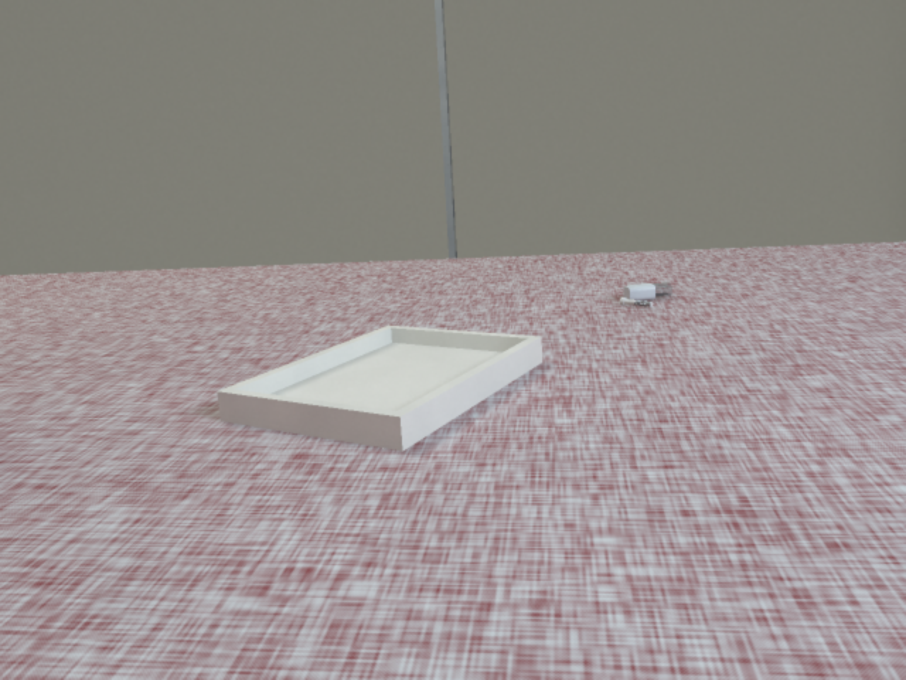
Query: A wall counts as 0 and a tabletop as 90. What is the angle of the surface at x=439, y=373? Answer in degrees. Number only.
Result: 90
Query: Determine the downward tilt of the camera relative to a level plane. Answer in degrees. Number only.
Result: 14
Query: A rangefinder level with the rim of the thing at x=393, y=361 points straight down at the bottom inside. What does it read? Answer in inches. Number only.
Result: 0.4
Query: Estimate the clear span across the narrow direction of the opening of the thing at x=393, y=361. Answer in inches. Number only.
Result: 3.8
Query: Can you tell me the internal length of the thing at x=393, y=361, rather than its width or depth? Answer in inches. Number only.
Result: 5.5
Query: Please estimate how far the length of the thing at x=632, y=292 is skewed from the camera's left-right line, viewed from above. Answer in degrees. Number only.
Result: 10
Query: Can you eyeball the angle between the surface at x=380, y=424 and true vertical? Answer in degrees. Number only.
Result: 0
